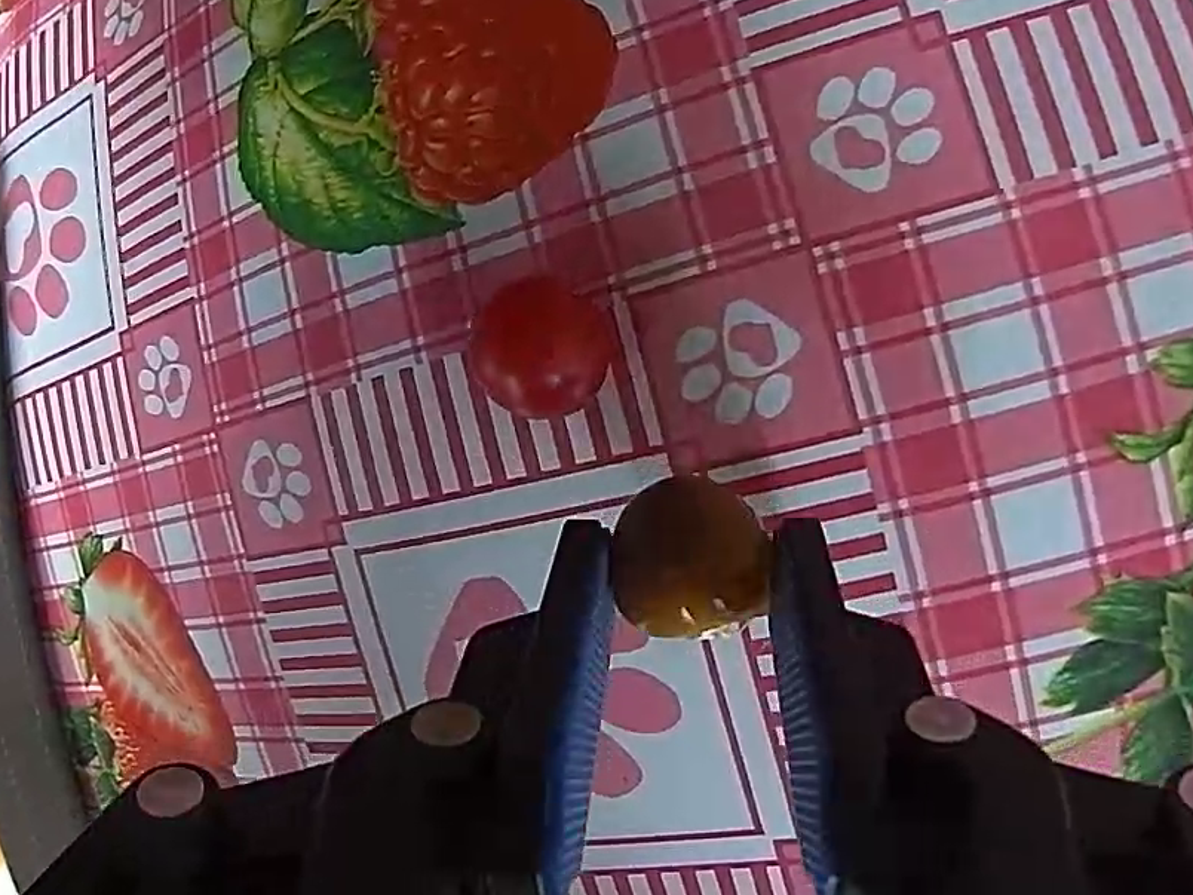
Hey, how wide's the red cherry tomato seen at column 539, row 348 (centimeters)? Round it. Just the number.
2
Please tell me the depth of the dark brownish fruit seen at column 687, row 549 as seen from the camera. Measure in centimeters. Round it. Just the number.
12
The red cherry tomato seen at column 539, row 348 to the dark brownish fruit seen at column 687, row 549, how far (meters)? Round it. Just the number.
0.04
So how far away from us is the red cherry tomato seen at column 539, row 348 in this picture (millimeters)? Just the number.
131
